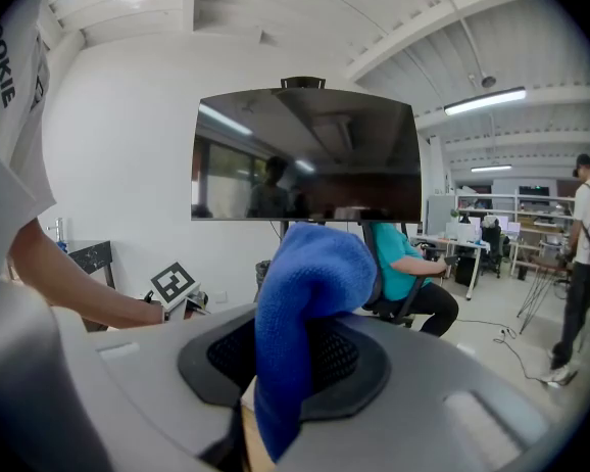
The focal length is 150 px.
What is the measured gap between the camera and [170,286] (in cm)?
18.0

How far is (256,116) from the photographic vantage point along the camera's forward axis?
638mm

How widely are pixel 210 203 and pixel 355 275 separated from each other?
788 mm

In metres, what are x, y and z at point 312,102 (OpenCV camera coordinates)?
(0.098, -0.679, 0.631)

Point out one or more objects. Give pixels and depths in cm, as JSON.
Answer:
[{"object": "cloth", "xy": [307, 280], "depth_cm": 7.7}]

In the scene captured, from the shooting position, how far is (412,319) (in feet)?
3.889

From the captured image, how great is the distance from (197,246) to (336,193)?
99.1 cm

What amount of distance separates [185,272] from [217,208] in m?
0.575

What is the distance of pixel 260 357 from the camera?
0.267ft

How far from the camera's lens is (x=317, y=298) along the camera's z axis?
0.084m

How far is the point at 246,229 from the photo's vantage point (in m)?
1.079

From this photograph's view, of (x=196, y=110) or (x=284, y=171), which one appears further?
(x=196, y=110)

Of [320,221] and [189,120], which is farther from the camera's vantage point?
[189,120]

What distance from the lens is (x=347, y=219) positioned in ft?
2.377

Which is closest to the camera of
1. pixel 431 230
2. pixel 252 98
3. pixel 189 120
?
pixel 252 98

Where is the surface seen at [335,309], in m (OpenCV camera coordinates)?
(0.024, 0.043, 0.084)

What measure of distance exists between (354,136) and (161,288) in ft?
2.951

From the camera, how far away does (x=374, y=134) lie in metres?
0.658
